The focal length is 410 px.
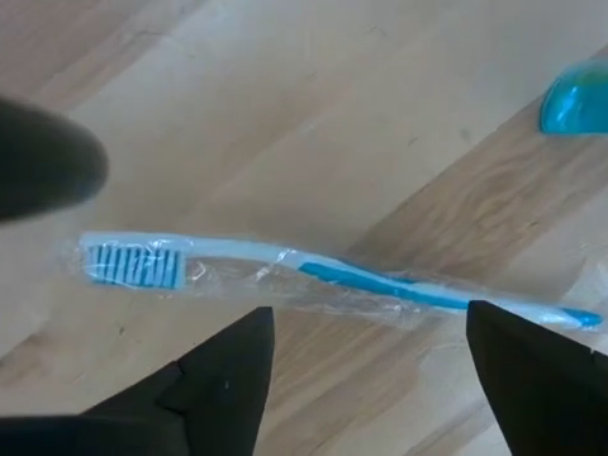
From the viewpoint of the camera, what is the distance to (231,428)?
7.1 centimetres

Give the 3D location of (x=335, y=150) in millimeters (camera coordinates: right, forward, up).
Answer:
(11, 137, 26)

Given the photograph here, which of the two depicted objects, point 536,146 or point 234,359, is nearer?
point 234,359

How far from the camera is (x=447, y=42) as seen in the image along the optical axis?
5.13 inches

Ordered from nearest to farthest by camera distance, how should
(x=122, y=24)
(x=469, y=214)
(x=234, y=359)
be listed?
(x=234, y=359)
(x=122, y=24)
(x=469, y=214)

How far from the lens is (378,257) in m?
0.15

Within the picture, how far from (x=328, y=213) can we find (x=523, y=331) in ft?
0.25

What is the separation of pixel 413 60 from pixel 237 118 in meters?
0.06

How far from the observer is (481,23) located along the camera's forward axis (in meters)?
0.13

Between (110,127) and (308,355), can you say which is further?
(308,355)

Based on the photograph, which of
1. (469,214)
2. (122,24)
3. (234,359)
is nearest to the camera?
(234,359)

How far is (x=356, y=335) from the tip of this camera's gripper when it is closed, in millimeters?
52

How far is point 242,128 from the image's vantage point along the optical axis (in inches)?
5.23

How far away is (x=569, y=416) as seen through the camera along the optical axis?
63 mm

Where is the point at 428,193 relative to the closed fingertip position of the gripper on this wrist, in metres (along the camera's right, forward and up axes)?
(0.025, 0.035, 0.032)

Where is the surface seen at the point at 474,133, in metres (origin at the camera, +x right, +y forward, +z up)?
(0.060, 0.139, 0.033)

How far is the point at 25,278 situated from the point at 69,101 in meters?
0.06

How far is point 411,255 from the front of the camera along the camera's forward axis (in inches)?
5.85

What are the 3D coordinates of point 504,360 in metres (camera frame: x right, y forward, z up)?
(0.042, 0.082, -0.028)

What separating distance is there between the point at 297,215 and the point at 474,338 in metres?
0.07

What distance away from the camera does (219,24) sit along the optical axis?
0.409ft

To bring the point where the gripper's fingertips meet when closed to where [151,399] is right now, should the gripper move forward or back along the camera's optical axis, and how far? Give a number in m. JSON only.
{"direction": "back", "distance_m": 0.049}

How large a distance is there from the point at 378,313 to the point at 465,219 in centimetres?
4.8

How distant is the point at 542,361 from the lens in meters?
0.07

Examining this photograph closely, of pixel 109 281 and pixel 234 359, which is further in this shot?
pixel 109 281

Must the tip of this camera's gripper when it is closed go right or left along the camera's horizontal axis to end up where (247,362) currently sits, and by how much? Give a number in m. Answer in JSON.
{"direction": "left", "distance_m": 0.030}

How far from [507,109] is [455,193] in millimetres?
34
